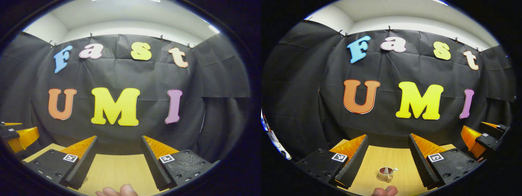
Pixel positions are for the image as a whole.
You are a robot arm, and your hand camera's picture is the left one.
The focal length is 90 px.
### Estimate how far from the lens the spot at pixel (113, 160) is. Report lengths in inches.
20.7 inches

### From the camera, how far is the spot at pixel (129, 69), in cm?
61.7 centimeters

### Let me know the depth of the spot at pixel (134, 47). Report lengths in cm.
63.7 centimeters

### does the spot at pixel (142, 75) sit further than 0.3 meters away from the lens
Yep

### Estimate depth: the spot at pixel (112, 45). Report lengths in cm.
62.0 centimeters

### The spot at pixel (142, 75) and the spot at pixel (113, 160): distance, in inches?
30.9 inches

